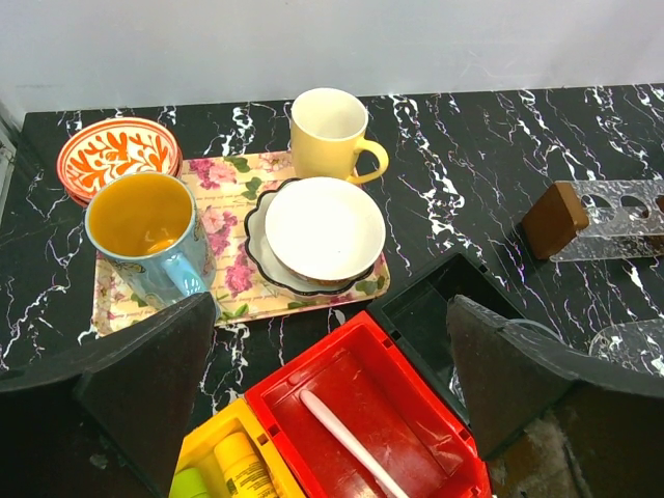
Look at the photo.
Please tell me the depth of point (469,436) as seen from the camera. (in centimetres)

Somewhere near 30.6 centimetres.

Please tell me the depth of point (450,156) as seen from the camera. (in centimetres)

Somewhere near 56.0 centimetres.

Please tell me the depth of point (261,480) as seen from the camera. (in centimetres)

Somewhere near 30.9 centimetres.

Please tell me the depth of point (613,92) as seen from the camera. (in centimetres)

Somewhere near 67.9 centimetres.

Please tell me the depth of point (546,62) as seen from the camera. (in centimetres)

Somewhere near 61.9 centimetres.

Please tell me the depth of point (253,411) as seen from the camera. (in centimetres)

Somewhere near 29.9 centimetres.

